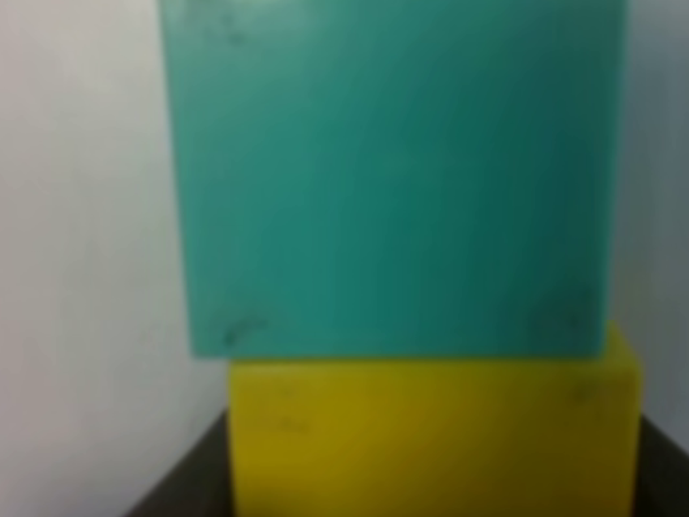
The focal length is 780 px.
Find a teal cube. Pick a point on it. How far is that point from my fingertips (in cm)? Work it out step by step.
Where the fingertips would meet: at (412, 422), depth ~ 12.0 cm
Teal cube: at (393, 139), depth ~ 7.4 cm
Ahead = object depth - fingertip depth = 7.4 - 12.0 = -4.6 cm
Right of the fingertips ~ -0.4 cm
Down from the fingertips ~ -3.8 cm
Distance = sqrt(ahead**2 + right**2 + down**2) = sqrt((-4.6)**2 + (-0.4)**2 + (-3.8)**2) = 6.0 cm
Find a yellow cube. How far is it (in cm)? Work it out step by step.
Position in the image: (431, 445)
Opposite edges: (227, 425), (640, 425)
Span in the image = 640 - 227 = 413 px
Real span ~ 4.3 cm
Depth = focal length * real span / span in the image = 780 * 4.3 / 413 = 8.1 cm
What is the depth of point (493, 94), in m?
0.073
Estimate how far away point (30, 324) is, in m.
0.115
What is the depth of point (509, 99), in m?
0.073
